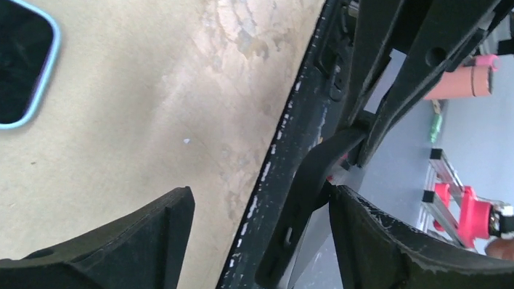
To be in line with the phone, the fingertips should slide 14.4 cm left.
The remaining forward travel before the fingers are even with the phone is 8.3 cm.
